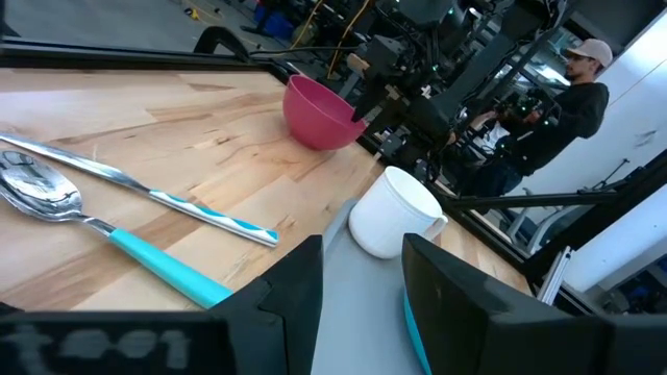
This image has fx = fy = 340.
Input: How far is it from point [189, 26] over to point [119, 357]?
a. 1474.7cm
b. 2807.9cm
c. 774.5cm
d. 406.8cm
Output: d.
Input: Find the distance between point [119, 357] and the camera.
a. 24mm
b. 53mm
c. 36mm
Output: c.
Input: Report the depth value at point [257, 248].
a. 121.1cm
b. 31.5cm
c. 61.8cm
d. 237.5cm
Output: b.
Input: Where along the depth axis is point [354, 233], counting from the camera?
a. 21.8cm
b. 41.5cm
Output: b.
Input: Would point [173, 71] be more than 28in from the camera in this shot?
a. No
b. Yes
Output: a.
